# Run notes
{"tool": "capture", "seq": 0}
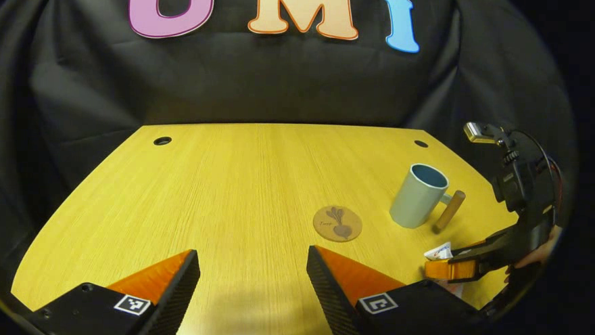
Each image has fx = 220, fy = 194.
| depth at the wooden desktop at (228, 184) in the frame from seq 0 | 38.7 cm. |
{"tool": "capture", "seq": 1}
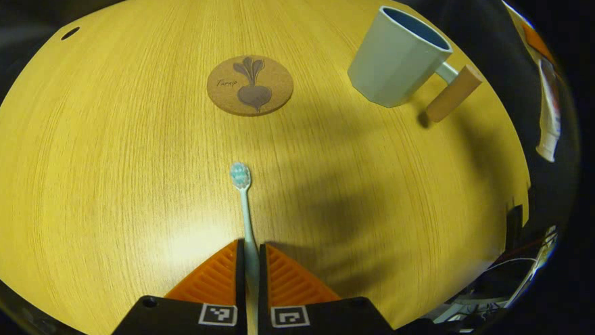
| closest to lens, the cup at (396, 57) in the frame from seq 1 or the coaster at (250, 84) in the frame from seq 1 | The cup. |
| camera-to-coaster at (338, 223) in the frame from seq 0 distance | 32.6 cm. |
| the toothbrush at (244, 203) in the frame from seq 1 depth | 14.6 cm. |
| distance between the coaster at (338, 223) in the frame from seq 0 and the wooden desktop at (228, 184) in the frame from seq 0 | 21.3 cm. |
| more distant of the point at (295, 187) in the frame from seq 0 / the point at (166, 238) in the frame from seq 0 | The point at (295, 187) in the frame from seq 0. |
